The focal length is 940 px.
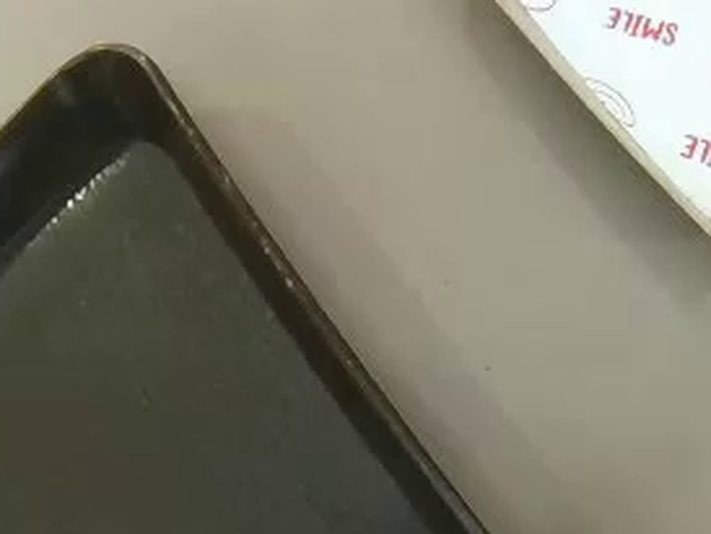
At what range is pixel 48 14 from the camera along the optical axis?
319 mm

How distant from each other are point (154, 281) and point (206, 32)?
80 mm

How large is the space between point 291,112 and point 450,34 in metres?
0.052

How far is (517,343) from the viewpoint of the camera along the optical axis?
24.7cm

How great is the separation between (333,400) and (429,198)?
62mm

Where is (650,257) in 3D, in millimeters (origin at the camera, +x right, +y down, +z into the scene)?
(77, -2, 238)

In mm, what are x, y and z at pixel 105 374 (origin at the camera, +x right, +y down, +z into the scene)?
(-78, 33, 283)

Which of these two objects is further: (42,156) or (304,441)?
(42,156)

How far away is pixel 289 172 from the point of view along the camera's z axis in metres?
0.276

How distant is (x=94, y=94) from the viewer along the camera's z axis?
0.290m

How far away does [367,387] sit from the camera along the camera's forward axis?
9.23 inches

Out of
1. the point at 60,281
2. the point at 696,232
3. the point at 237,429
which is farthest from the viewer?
the point at 60,281

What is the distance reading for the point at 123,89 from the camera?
0.288 m

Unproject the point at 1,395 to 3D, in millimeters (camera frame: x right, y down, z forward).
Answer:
(-119, 42, 298)

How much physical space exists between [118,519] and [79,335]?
5.8 cm

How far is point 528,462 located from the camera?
0.792ft

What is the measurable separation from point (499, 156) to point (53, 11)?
17.3 centimetres

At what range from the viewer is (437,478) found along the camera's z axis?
8.60 inches

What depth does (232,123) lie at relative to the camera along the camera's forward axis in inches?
11.24

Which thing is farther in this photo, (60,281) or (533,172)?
(60,281)

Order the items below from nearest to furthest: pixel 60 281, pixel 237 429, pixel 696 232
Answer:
pixel 696 232 → pixel 237 429 → pixel 60 281

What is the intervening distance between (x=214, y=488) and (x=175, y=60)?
134mm
